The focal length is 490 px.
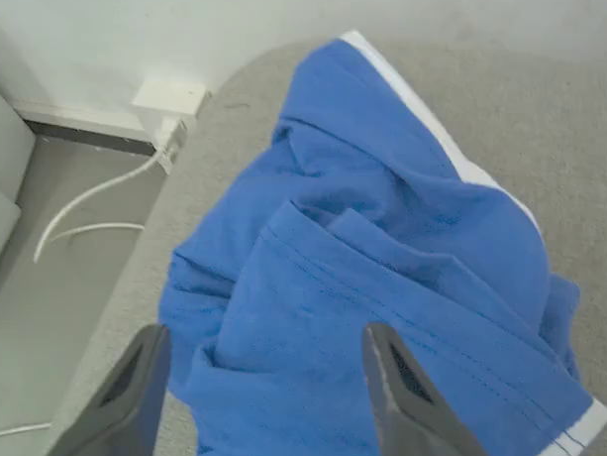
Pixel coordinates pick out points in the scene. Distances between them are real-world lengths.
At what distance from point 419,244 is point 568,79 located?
0.191 m

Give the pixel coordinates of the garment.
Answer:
[364,313]

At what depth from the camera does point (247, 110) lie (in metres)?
0.353

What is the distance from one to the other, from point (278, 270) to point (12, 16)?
0.700 m

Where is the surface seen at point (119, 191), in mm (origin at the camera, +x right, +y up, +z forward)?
(-294, 56, 768)

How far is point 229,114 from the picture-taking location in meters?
0.362

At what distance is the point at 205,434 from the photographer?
206 mm

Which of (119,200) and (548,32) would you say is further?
(119,200)

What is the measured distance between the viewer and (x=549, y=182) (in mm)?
271

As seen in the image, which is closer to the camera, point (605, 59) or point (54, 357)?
point (605, 59)

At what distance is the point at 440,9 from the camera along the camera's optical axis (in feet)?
1.457

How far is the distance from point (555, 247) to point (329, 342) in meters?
0.137

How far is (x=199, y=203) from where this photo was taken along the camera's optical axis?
0.310 meters

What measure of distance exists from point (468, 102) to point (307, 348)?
20.4 cm

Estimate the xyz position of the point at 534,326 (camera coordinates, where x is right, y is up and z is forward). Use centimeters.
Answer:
(8.4, -3.6, 17.8)

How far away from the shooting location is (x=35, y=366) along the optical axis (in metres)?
0.652

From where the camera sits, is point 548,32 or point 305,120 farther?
point 548,32

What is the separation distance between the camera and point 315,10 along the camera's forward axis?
1.628ft
